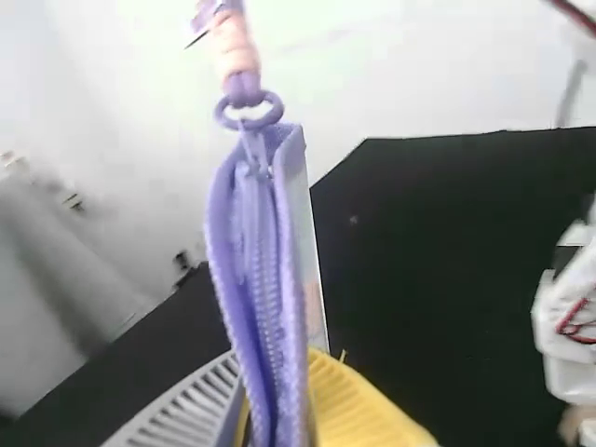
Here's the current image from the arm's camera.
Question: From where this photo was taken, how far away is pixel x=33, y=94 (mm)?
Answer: 1779 mm.

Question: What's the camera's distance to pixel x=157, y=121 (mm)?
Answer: 1783 mm.

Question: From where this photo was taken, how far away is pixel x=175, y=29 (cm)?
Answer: 136 cm.

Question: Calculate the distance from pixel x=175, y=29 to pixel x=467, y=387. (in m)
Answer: 1.36 m.

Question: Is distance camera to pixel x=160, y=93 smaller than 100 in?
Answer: Yes.

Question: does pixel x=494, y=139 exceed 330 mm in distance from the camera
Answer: Yes.

